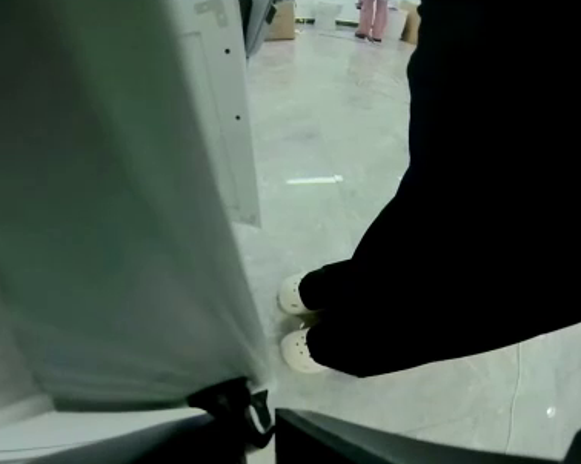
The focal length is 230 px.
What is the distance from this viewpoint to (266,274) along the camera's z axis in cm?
72.5

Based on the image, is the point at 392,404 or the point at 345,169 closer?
the point at 392,404

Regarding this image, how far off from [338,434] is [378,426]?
0.63 meters

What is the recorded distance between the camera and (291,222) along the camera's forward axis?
0.86 metres

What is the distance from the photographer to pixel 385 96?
1.60 meters

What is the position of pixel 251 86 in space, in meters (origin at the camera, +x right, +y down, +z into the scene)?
(-0.251, -1.038, 1.585)

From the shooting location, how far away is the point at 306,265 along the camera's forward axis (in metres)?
0.76

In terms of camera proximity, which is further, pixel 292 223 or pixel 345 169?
pixel 345 169

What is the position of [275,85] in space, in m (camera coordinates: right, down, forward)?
(-0.083, -1.042, 1.594)

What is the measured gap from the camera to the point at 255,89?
154.3cm

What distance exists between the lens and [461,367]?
556mm

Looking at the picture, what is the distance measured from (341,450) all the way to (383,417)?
25.15 inches

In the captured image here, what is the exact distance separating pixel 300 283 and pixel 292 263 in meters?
0.12

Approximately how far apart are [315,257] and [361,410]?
1.608 ft

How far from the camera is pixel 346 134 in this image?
1.23 metres

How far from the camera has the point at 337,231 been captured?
846 mm

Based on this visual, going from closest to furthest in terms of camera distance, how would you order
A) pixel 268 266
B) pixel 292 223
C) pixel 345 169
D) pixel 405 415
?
pixel 405 415 < pixel 268 266 < pixel 292 223 < pixel 345 169

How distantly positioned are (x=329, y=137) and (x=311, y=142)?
0.11 metres

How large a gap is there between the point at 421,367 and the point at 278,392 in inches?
16.84

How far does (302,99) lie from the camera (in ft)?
4.79

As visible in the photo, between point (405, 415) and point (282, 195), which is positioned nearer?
point (405, 415)

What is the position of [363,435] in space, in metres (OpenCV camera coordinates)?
(0.026, 0.063, 0.054)

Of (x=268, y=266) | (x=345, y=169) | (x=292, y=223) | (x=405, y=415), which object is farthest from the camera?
(x=345, y=169)
